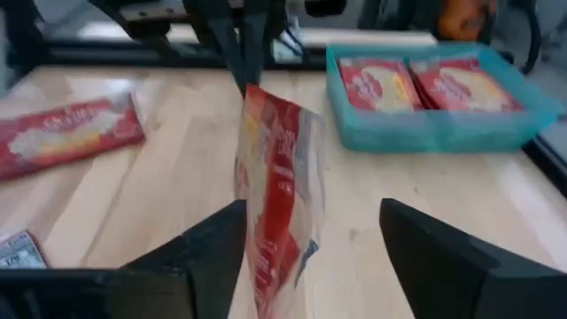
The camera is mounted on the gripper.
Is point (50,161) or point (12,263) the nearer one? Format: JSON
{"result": "point (12,263)"}
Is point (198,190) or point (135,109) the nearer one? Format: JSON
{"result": "point (198,190)"}
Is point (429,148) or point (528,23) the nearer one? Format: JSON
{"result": "point (429,148)"}
